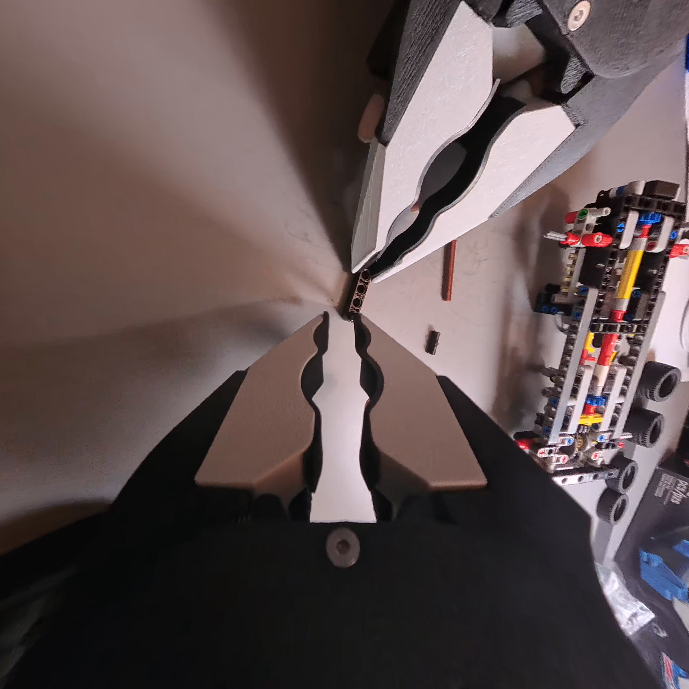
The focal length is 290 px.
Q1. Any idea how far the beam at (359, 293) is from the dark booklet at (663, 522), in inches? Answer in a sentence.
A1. A straight line from the beam at (359, 293) to the dark booklet at (663, 522) would be 21.6 in long.

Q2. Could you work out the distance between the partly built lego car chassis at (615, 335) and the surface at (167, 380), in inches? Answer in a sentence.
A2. Measured point to point, the partly built lego car chassis at (615, 335) and the surface at (167, 380) are 11.3 in apart.

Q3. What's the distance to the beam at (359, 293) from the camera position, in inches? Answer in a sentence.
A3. The camera is separated from the beam at (359, 293) by 6.5 in.

